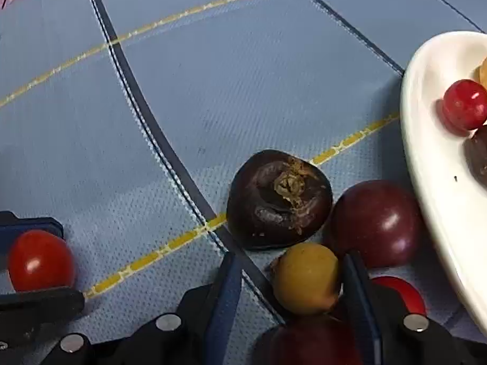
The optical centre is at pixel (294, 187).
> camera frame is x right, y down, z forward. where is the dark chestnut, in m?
[-0.005, 0.007, 0.133]
